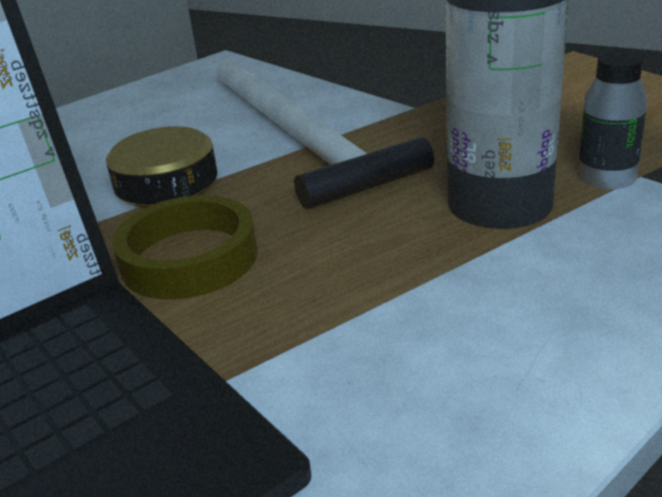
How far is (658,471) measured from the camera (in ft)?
3.725

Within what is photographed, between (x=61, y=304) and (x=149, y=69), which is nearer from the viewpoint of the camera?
(x=61, y=304)

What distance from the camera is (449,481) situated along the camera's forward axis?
0.355m

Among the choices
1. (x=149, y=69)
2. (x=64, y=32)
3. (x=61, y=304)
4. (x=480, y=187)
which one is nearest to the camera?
(x=61, y=304)

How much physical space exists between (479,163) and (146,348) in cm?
24.5

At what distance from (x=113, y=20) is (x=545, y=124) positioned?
60.6cm

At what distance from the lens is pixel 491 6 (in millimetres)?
455

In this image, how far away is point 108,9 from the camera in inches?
35.67

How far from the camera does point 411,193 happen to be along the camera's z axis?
588 millimetres

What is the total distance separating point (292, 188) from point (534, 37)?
228 millimetres

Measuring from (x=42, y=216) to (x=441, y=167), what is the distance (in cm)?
30.8

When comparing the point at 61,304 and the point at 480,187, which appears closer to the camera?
the point at 61,304

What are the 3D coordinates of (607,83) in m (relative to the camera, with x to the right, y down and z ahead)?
(0.193, -0.115, 0.535)

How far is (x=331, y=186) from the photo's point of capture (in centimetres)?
57.1

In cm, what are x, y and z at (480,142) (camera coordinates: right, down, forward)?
(9.8, -6.9, 50.5)

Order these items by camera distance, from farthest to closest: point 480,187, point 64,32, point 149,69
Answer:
1. point 149,69
2. point 64,32
3. point 480,187

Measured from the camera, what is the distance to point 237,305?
0.485 meters

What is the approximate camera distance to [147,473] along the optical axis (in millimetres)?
359

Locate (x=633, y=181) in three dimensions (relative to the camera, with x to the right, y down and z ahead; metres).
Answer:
(0.224, -0.050, 0.569)

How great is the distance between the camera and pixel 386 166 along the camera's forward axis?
58.7cm

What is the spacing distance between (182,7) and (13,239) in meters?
0.594

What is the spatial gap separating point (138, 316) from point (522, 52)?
0.282 m
